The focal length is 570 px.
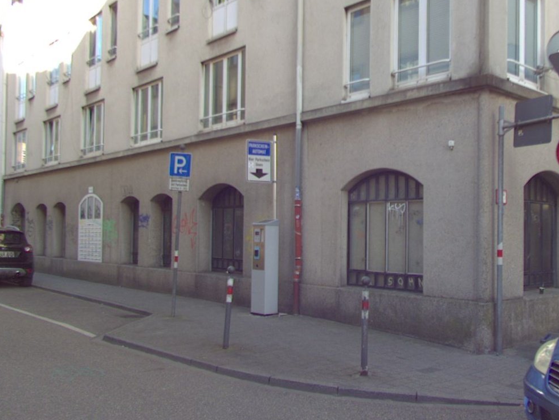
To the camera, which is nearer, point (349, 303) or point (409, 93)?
point (409, 93)

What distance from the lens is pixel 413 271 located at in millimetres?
8621

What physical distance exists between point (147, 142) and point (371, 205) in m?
7.67

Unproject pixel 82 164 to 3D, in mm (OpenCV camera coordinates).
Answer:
(-5857, -1325, 17624)

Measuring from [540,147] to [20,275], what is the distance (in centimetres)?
1400

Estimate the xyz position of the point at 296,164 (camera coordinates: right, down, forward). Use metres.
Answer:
(0.33, -0.80, 10.31)

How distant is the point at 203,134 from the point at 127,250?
198 inches

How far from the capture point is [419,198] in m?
8.56

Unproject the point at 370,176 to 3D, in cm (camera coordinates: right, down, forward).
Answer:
(151, -54, 928)

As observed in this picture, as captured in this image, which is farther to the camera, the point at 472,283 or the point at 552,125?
the point at 472,283

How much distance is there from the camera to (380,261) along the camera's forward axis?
9.10 m

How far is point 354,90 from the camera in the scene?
31.8 feet

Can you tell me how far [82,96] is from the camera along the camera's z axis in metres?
18.1

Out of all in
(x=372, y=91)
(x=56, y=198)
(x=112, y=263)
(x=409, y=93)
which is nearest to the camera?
(x=409, y=93)

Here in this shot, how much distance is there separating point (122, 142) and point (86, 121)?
2.84 meters

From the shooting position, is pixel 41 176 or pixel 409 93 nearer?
pixel 409 93

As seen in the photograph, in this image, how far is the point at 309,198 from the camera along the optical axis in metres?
10.1

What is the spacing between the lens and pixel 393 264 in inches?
351

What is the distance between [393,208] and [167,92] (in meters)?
7.35

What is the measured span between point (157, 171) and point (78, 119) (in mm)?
5369

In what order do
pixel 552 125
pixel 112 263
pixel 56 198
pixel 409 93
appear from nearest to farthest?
pixel 552 125
pixel 409 93
pixel 112 263
pixel 56 198

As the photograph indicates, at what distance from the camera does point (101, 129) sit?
56.3 ft

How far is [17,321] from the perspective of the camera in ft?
34.0
